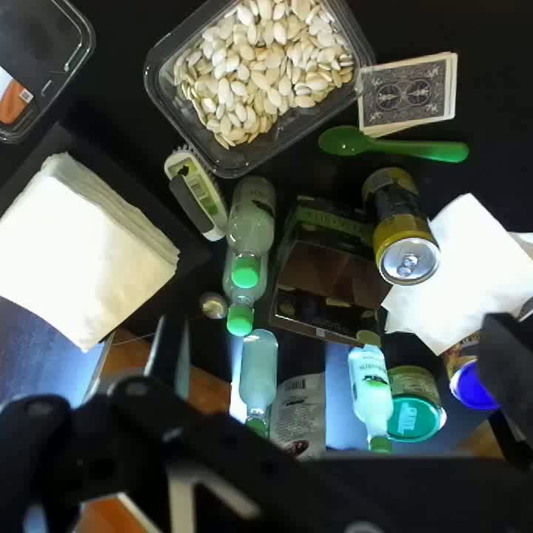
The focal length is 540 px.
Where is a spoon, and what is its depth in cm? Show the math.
Location: (344, 141)
Edges: (318, 139), (468, 148)
Size in pixels = √((468 - 318)² + (148 - 139)²) = 150 px
True size ≈ 15.6 cm
Distance = focal length · true size / size in pixels = 540 · 15.6 / 150 = 56.2 cm
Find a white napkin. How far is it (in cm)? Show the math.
Location: (485, 280)
Edges: (400, 330), (509, 234)
Size in pixels = √((509 - 400)² + (330 - 234)²) = 145 px
True size ≈ 18.1 cm
Distance = focal length · true size / size in pixels = 540 · 18.1 / 145 = 67.4 cm
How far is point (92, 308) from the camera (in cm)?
62.3
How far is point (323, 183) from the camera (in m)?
0.61
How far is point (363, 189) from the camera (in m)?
0.60
